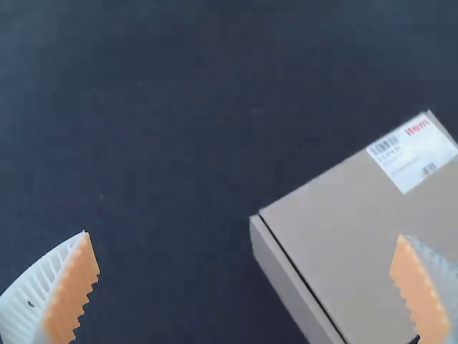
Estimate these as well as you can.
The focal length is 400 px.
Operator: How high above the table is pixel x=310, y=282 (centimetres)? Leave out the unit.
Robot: 9.5
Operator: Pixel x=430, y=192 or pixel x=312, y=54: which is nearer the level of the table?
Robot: pixel x=312, y=54
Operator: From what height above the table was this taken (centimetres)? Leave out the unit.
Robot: 33.5
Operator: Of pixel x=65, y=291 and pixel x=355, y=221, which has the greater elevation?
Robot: pixel x=65, y=291
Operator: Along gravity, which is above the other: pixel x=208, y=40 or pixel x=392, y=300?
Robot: pixel x=392, y=300
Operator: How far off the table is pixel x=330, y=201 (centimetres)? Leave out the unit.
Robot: 9.2
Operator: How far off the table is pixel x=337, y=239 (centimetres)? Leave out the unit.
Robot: 9.4
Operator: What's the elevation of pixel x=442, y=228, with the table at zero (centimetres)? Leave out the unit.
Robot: 9.6
